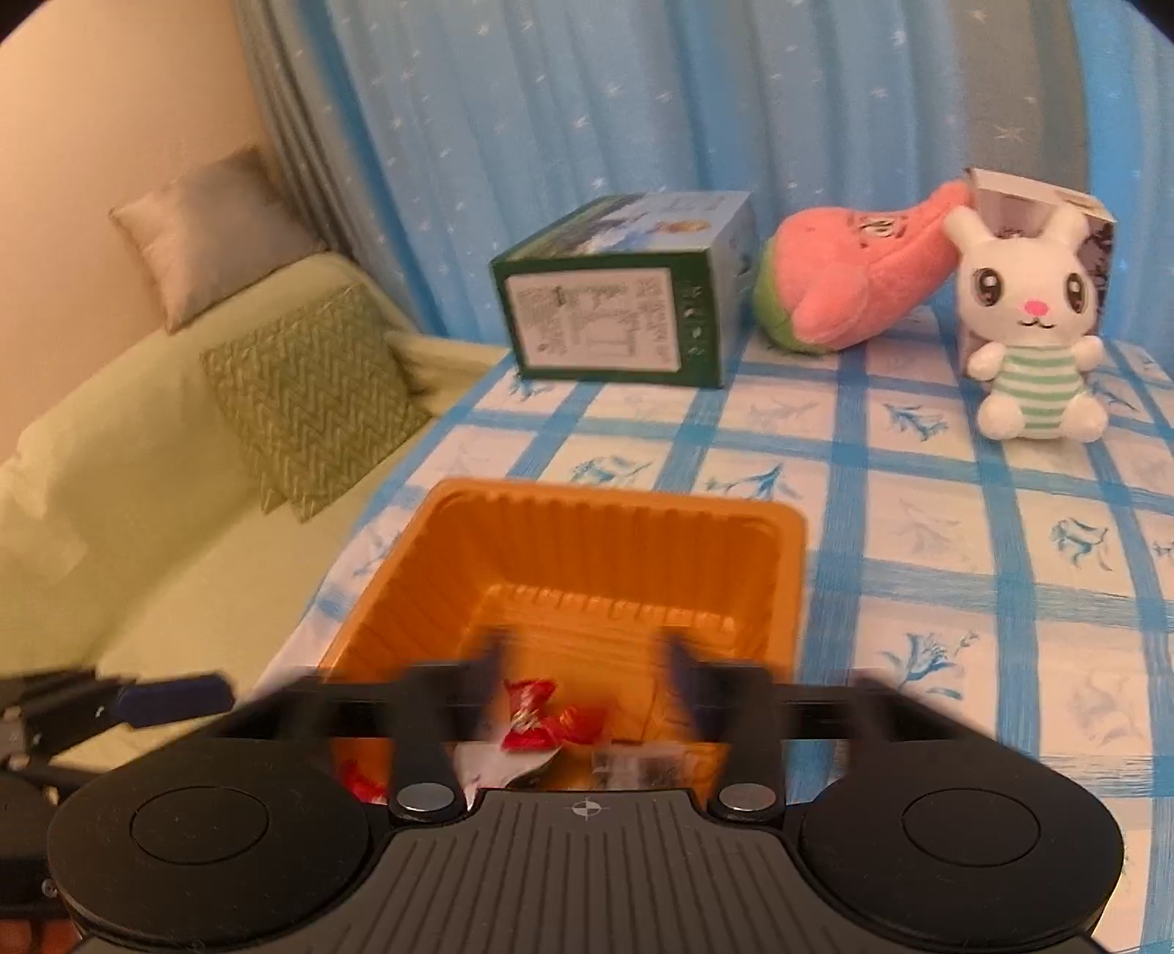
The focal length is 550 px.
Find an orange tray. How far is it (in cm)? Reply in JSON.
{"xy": [585, 574], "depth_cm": 32.0}
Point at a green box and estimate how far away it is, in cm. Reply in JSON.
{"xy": [633, 286], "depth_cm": 42.6}
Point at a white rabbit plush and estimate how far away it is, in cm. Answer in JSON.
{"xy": [1025, 293], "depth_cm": 27.7}
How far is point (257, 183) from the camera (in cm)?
103.8
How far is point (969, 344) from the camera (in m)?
0.381
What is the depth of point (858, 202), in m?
0.583
